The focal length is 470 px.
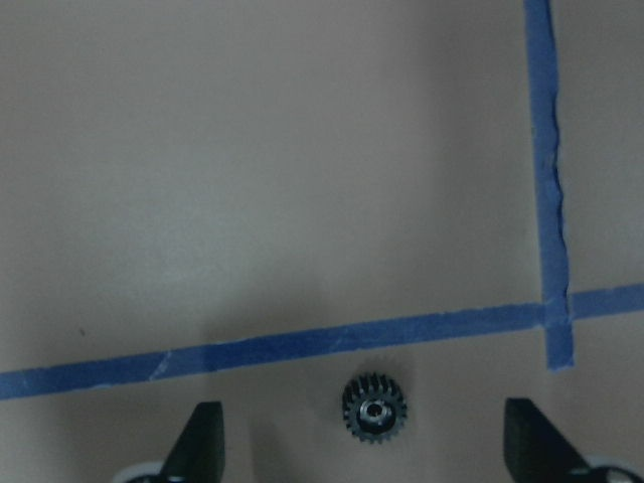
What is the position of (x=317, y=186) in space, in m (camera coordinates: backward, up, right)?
(-0.156, 0.019, -0.002)

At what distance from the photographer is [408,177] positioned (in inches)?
6.18

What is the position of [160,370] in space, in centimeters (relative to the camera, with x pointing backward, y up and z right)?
(-16.3, -4.4, -5.7)

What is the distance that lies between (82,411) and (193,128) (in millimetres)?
106

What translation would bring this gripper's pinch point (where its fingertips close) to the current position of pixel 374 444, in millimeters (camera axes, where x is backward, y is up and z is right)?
(-8, -15, 6)

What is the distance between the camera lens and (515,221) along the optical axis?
6.30 inches

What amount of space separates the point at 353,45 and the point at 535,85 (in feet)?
0.202

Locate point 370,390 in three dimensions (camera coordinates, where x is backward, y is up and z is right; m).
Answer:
(-0.162, -0.051, 0.016)

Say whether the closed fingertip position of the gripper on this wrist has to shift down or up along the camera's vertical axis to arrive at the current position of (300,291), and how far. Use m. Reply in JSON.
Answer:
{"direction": "up", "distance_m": 0.041}

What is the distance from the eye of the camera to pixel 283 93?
0.152 m

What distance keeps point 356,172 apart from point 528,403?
0.293 feet

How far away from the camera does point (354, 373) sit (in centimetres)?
16.5

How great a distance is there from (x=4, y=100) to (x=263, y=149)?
0.277 feet

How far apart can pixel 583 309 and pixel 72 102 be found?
18.6 cm

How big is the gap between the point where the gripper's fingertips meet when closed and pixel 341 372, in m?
0.014

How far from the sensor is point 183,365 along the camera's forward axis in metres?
0.163

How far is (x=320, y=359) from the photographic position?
164mm

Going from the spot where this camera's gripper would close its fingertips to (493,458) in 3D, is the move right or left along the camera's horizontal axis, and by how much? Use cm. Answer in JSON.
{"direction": "right", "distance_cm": 5.0}

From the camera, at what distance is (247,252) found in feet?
0.520

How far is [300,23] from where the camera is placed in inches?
5.89

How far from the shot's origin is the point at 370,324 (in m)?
0.163
